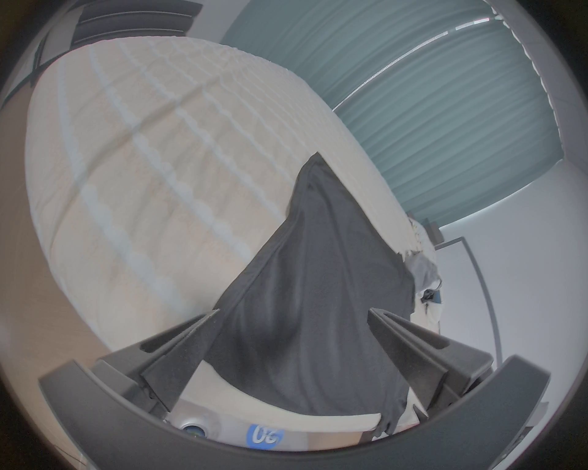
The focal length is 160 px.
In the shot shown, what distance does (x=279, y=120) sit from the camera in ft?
1.08

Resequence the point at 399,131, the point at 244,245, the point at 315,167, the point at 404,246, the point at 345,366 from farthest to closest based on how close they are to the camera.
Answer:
the point at 399,131
the point at 404,246
the point at 315,167
the point at 345,366
the point at 244,245

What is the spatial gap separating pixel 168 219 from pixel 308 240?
174 mm

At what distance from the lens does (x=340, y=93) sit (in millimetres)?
1108

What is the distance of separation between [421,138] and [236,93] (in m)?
1.62

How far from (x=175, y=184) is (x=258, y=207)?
100mm

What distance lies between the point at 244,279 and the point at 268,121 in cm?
32.5

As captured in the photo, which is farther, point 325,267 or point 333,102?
point 333,102

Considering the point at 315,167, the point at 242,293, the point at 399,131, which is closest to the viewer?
the point at 242,293

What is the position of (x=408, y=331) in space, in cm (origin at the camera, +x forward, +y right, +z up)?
(5.8, 5.4, -4.6)

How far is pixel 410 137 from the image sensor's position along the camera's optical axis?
1.11 meters

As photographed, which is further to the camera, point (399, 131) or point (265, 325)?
point (399, 131)

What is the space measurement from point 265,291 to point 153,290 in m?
0.10

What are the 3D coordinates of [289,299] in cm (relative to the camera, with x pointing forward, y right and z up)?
(17.3, -0.5, -7.3)

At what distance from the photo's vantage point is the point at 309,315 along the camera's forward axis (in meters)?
0.18

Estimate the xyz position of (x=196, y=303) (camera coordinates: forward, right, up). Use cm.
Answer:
(11.4, -8.1, -5.7)

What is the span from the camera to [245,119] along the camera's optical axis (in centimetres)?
24.7

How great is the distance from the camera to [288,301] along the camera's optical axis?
17.1 centimetres

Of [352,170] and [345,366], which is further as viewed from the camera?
[352,170]

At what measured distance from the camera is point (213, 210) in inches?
6.11

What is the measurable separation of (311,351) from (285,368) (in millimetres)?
41

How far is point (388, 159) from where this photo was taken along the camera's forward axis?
132.9cm

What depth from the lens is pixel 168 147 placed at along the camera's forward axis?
0.14m
